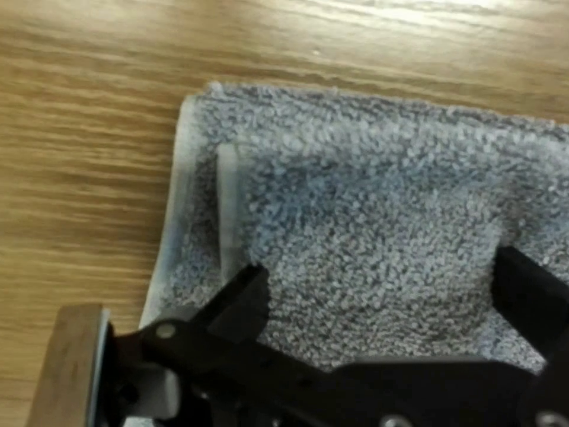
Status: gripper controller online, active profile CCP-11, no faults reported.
(1) Please report the distance between the lens and the surface at x=338, y=212. Use meters.
Solution: 0.140 m
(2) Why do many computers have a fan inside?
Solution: The fan moves air through the computer to carry heat away from parts such as the processor.
(3) What's the distance to the surface at x=140, y=343 from the camera position, in meters?
Solution: 0.104 m
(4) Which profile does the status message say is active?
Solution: The active profile is CCP-11.
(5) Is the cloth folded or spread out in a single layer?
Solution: Folded
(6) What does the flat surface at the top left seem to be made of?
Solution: Wood or wood-look laminate
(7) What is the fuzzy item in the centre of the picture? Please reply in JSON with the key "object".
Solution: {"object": "grey towel"}
(8) distance camera the towel at x=381, y=196
Use meters.
Solution: 0.138 m
